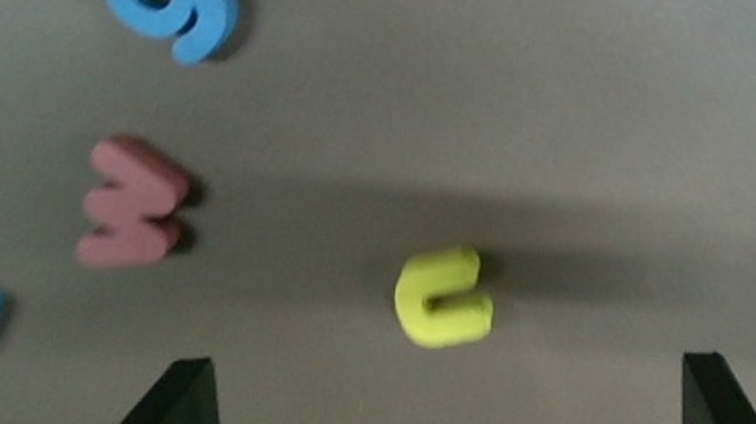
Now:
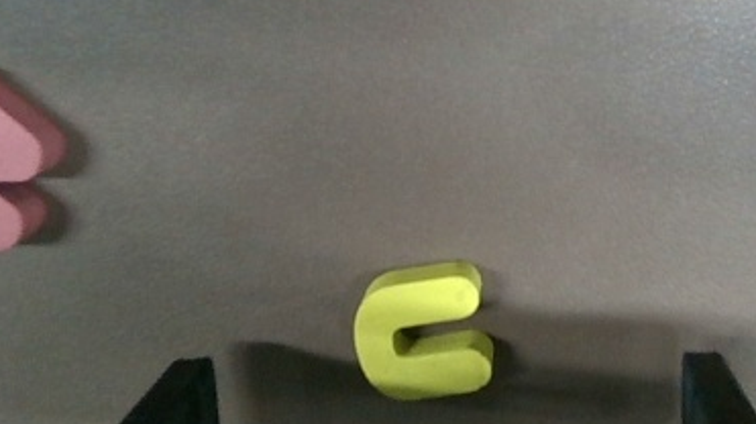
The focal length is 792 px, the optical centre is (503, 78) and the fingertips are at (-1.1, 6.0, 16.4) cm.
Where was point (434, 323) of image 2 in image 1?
[449, 294]
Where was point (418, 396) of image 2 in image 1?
[441, 345]
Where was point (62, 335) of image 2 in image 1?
[197, 313]
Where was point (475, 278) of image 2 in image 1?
[475, 261]
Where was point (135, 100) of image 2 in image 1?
[234, 152]
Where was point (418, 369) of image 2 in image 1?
[440, 327]
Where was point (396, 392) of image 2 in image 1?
[426, 342]
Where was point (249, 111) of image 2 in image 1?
[310, 155]
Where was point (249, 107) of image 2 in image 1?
[310, 152]
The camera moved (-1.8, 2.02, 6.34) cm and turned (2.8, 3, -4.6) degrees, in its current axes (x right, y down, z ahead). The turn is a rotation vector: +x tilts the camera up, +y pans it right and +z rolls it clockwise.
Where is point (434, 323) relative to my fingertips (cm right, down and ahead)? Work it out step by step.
Same point in image 1: (449, 294)
Lens distortion: small
Corrected for the turn = (449, 294) rotated by (-2.8, -3, 4.6) degrees = (387, 331)
Parallax in x = 387 - 434 = -47 px
Pixels from centre = 387 - 503 = -116 px
Depth = (focal length · move right - pixels from centre · move ahead) / parallax = (792 · (-1.8) - (-116) · 6.34) / (-47) = (-1425.6 - (-735.44)) / (-47) = -690.16 / (-47) = 14.7 cm
Right of the camera = (x - centre x) · depth / focal length = (434 - 503) · 14.7 / 792 = -1.3 cm
Down from the camera = (y - centre y) · depth / focal length = (323 - 78) · 14.7 / 792 = 4.5 cm
From the fingertips = (right, down, depth) - fingertips = (-1.3, 4.5, 14.7) - (-1.1, 6.0, 16.4) = (-0.2, -1.5, -1.7) cm
Between the fingers? maybe
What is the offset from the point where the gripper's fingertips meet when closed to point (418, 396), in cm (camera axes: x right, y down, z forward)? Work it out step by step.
Same point in image 1: (441, 345)
Lens distortion: small
Corrected for the turn = (441, 345) rotated by (-2.8, -3, 4.6) degrees = (374, 383)
Parallax in x = 374 - 418 = -44 px
Pixels from centre = 374 - 503 = -129 px
Depth = (focal length · move right - pixels from centre · move ahead) / parallax = (792 · (-1.8) - (-129) · 6.34) / (-44) = (-1425.6 - (-817.86)) / (-44) = -607.74 / (-44) = 13.8 cm
Right of the camera = (x - centre x) · depth / focal length = (418 - 503) · 13.8 / 792 = -1.5 cm
Down from the camera = (y - centre y) · depth / focal length = (396 - 78) · 13.8 / 792 = 5.5 cm
From the fingertips = (right, down, depth) - fingertips = (-1.5, 5.5, 13.8) - (-1.1, 6.0, 16.4) = (-0.4, -0.5, -2.6) cm
Between the fingers? yes
